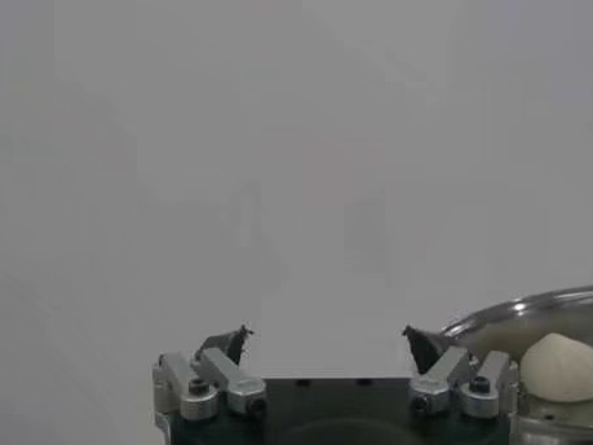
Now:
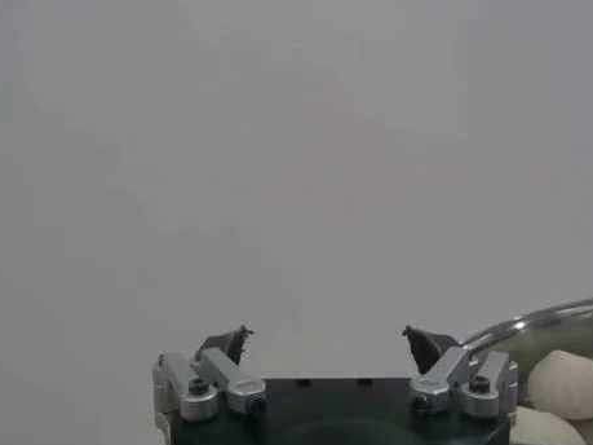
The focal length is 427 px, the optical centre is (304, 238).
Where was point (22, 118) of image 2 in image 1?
[21, 67]
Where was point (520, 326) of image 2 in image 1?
[517, 308]
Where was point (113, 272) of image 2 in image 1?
[109, 231]
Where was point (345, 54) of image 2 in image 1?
[358, 22]
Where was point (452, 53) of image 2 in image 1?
[469, 28]
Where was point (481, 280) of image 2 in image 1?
[480, 262]
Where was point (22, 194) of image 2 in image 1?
[19, 146]
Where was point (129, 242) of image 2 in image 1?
[127, 202]
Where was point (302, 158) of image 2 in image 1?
[308, 127]
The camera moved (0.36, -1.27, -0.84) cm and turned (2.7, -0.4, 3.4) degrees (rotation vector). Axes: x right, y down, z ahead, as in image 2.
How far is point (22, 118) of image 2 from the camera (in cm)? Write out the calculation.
Same point in image 1: (21, 67)
Lens distortion: small
Without the rotation = (21, 67) rotated by (-2.7, 0.4, -3.4) degrees = (21, 107)
Disparity in y = 107 − 118 = -11 px
Pixels from centre = 107 − 238 = -131 px
Depth = (focal length × move down − pixels from centre × move ahead) ÷ disparity = (427 × (-1.27) − (-131) × (-0.84)) ÷ (-11) = (-542.29 − 110.04) ÷ (-11) = -652.33 ÷ (-11) = 59.3 cm
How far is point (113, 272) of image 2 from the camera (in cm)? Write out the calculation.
Same point in image 1: (109, 231)
Lens distortion: small
Without the rotation = (109, 231) rotated by (-2.7, 0.4, -3.4) degrees = (113, 263)
Disparity in y = 263 − 272 = -9 px, too small to triangulate
Estimated depth ≈ 60.1 cm
